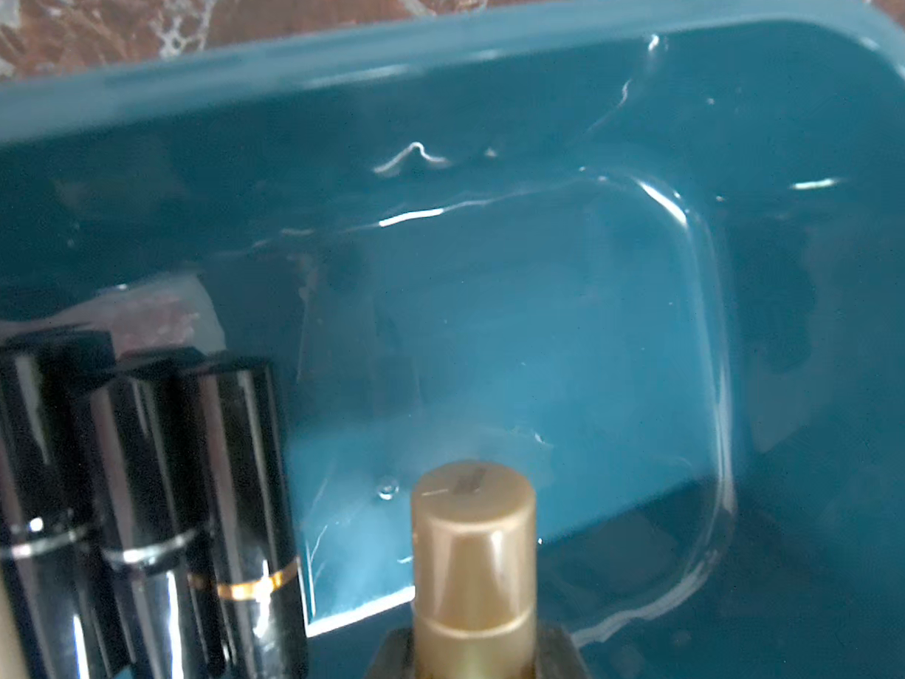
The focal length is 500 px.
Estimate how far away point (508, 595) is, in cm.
7.2
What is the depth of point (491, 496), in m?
0.074
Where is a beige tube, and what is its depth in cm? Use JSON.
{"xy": [472, 501], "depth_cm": 7.3}
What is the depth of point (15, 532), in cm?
10.2
